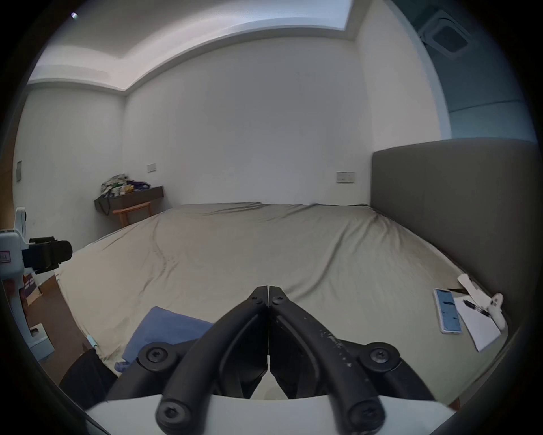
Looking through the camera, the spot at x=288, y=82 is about 1.153 m away.
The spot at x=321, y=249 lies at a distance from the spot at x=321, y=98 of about 1.350 m.
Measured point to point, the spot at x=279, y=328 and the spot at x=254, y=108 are 1.624 m apart.
